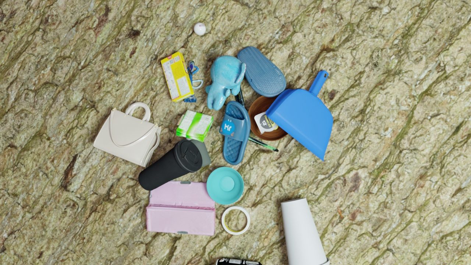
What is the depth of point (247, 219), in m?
1.10
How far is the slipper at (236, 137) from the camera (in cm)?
106.6
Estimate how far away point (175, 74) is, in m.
1.11
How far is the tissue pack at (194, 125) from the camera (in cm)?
109.7
